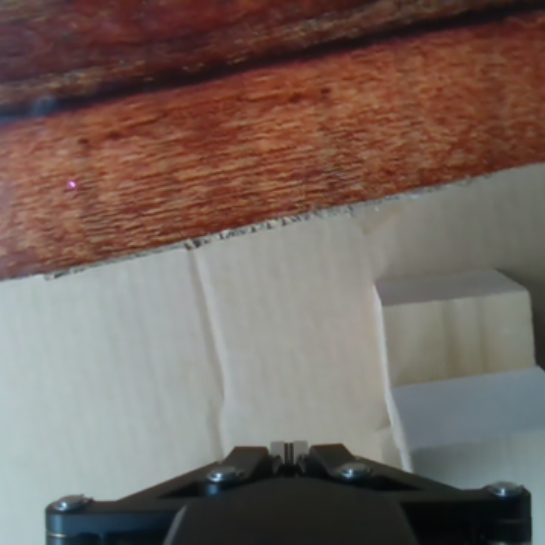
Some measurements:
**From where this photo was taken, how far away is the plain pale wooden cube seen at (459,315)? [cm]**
27.2

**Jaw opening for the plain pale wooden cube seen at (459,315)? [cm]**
5.8

